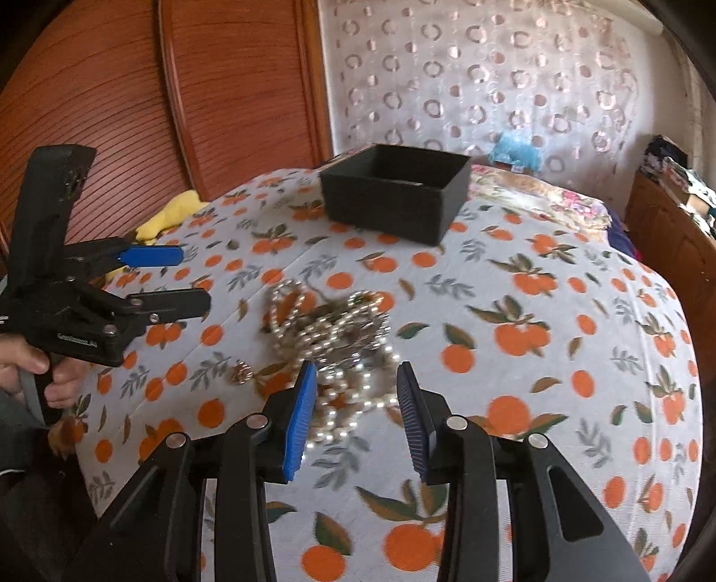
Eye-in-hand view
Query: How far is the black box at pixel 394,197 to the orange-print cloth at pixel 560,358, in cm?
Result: Around 18.5 cm
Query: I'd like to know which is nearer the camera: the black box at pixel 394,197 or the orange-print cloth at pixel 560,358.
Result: The orange-print cloth
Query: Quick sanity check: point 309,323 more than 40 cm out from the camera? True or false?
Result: False
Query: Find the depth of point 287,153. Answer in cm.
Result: Around 111.0 cm
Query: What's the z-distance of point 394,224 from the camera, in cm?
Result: Around 24.9 cm
